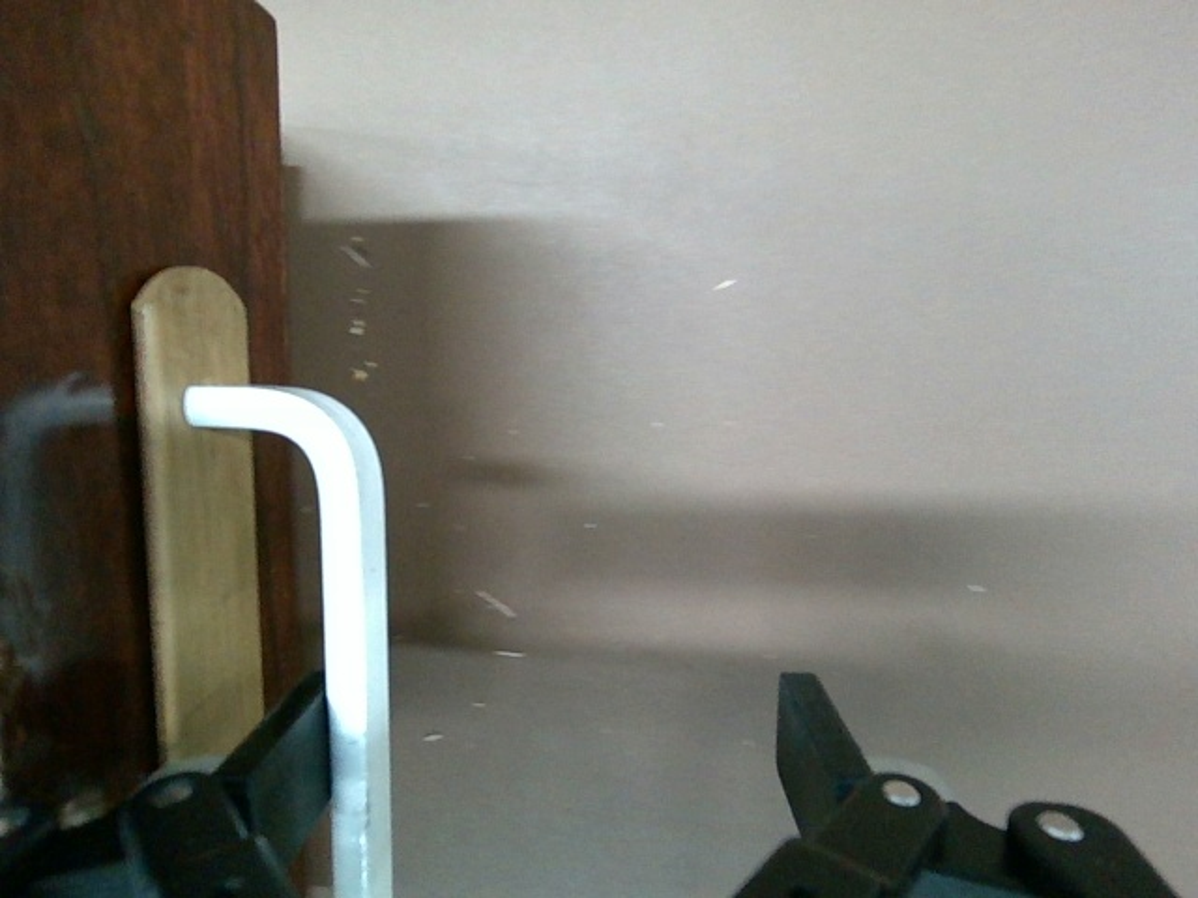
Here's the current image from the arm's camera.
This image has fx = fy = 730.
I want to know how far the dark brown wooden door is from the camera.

about 13.7 cm

